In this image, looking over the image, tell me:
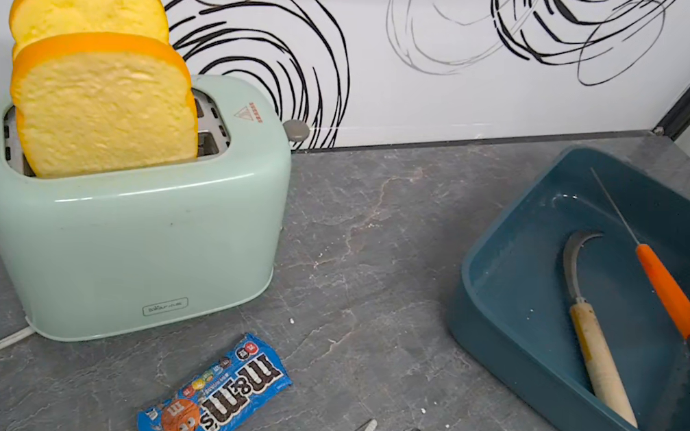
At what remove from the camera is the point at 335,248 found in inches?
20.44

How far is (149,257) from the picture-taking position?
0.320 meters

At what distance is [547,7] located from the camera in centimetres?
67.2

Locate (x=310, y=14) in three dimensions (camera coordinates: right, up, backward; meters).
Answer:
(-0.045, 0.210, -0.554)

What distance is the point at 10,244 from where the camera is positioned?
0.899 ft

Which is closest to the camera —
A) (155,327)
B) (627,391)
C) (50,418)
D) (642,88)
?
(50,418)

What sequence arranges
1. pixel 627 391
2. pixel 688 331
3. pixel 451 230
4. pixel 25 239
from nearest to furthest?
1. pixel 25 239
2. pixel 688 331
3. pixel 627 391
4. pixel 451 230

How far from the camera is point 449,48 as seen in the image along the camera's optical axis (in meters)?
0.654

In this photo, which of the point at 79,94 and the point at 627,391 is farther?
the point at 627,391

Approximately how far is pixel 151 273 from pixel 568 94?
691mm

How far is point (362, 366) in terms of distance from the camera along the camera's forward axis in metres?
0.427

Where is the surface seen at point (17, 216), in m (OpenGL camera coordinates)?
(-0.204, 0.000, -0.260)

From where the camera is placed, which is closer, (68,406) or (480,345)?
(68,406)

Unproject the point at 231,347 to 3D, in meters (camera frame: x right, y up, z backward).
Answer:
(-0.105, -0.115, -0.402)

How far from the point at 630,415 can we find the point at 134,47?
1.598 feet

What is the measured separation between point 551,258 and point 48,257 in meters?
0.535

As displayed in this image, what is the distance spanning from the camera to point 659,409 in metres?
0.483

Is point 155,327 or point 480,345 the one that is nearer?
point 155,327

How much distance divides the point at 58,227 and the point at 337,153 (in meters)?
0.407

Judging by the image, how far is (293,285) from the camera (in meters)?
0.469

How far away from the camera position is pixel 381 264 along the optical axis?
1.707 feet

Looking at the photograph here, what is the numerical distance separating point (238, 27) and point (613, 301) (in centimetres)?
51.3

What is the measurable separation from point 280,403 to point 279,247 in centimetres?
17.0
